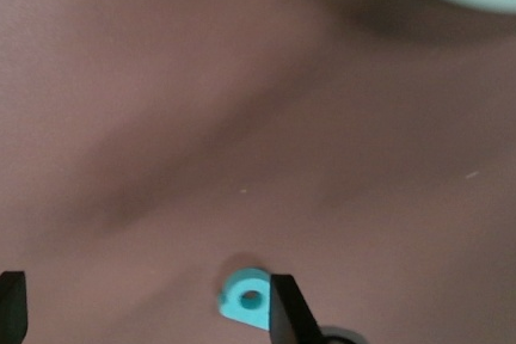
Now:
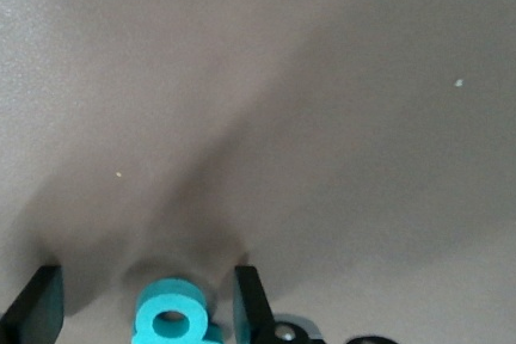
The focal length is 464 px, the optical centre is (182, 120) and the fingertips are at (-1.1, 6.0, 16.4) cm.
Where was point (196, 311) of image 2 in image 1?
[269, 292]
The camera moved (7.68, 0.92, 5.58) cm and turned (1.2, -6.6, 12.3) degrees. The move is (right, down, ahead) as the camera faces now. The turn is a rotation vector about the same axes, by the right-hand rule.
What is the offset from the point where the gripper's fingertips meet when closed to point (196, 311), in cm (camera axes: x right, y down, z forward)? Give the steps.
Same point in image 1: (269, 292)
Lens distortion: small
With the camera's turn undone = (269, 292) rotated by (-1.2, 6.6, -12.3) degrees = (364, 280)
Disparity in x = 364 - 196 = 168 px
Pixels from centre = 364 - 182 = 182 px
Depth = (focal length * move right - pixels from centre * move ahead) / disparity = (464 * 7.68 - 182 * 5.58) / 168 = (3563.52 - 1015.56) / 168 = 2547.96 / 168 = 15.2 cm
Right of the camera = (x - centre x) * depth / focal length = (196 - 182) * 15.2 / 464 = 0.5 cm
Down from the camera = (y - centre y) * depth / focal length = (311 - 120) * 15.2 / 464 = 6.3 cm
Offset = (right, down, depth) - fingertips = (0.5, 6.3, 15.2) - (-1.1, 6.0, 16.4) = (1.6, 0.3, -1.2) cm
Between the fingers? yes
